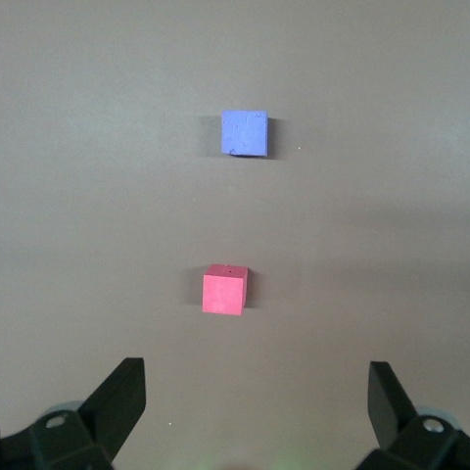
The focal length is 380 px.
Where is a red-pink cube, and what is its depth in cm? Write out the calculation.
Pixel: (226, 290)
Endpoints: (222, 313), (227, 265)
Size in pixels = √((227 − 222)² + (313 − 265)²) = 48 px
True size ≈ 7.5 cm
Distance = focal length × true size ÷ size in pixels = 380 × 7.5 ÷ 48 = 59.4 cm
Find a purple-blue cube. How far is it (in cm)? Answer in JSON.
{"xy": [244, 133], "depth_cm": 52.4}
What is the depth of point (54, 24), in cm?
55.4
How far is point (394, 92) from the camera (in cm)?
56.7
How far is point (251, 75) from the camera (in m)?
0.564
